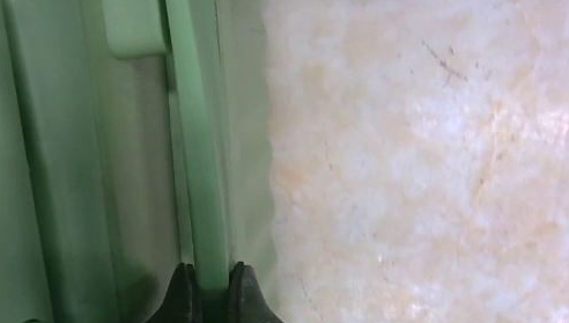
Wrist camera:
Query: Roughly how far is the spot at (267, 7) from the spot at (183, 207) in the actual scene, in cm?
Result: Approx. 19.8 centimetres.
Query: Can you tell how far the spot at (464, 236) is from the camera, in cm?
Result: Approx. 31.3 centimetres.
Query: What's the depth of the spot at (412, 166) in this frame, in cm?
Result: Approx. 31.0 centimetres.
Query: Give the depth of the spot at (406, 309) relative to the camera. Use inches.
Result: Approx. 12.9 inches.
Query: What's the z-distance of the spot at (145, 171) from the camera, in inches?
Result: Approx. 5.0 inches.
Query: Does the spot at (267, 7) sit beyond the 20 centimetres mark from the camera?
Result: Yes.
